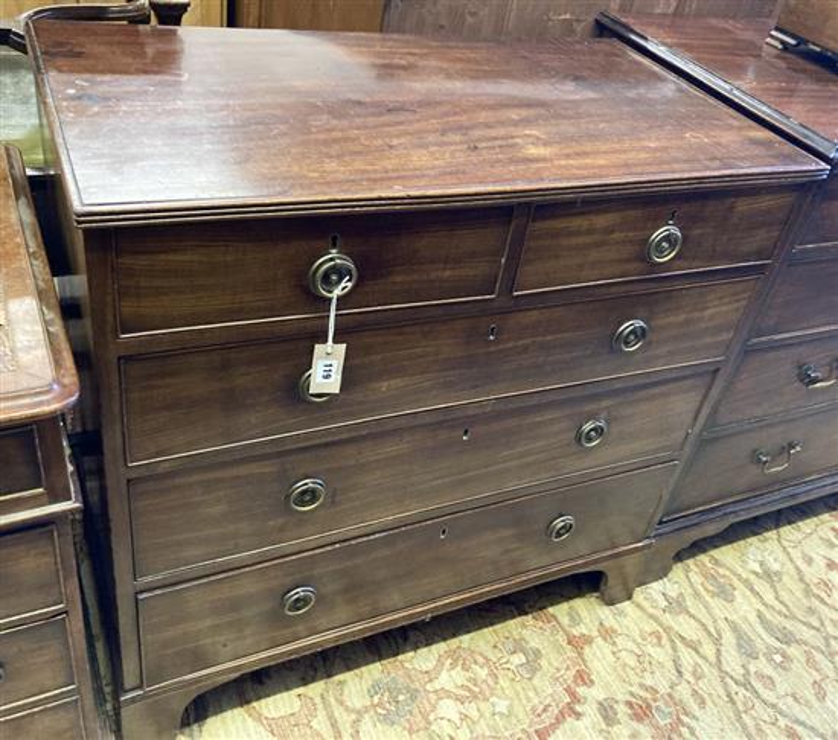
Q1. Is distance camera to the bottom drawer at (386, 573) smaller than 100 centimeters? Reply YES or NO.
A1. NO.

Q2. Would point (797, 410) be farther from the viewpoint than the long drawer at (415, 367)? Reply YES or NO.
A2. YES.

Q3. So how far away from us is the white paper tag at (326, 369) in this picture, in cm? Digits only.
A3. 167.5

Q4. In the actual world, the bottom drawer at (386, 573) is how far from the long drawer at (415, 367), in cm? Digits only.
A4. 42.1

